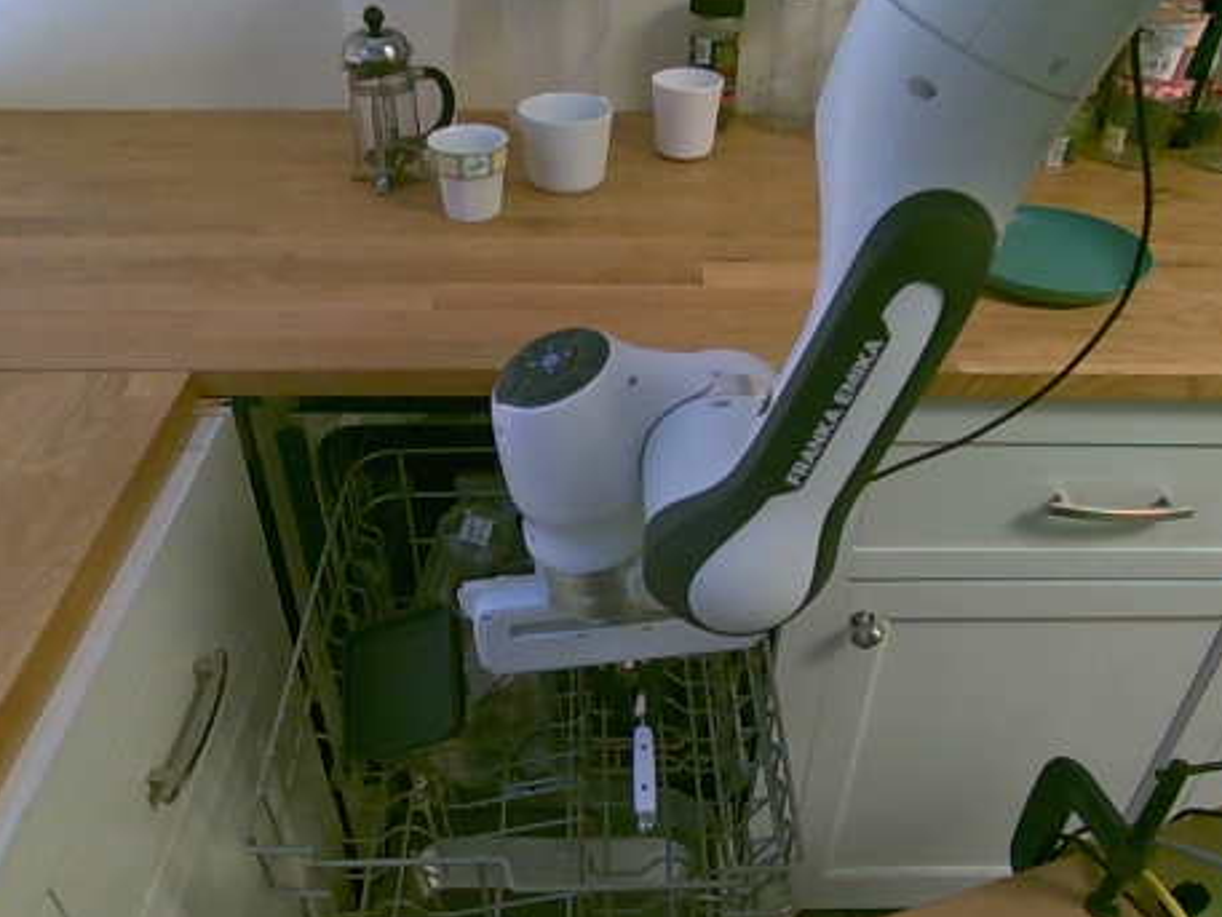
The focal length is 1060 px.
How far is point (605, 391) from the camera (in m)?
0.579
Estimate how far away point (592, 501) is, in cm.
60.8
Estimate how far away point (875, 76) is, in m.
0.466
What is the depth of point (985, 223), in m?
0.457
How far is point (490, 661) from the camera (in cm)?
74.7
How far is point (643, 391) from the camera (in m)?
0.592
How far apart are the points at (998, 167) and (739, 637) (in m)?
0.361
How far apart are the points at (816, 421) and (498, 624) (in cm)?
30.6
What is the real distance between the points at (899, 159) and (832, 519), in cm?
17.3
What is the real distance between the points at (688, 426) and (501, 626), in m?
0.221
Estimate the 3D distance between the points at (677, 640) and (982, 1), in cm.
43.3
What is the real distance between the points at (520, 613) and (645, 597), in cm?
9.4
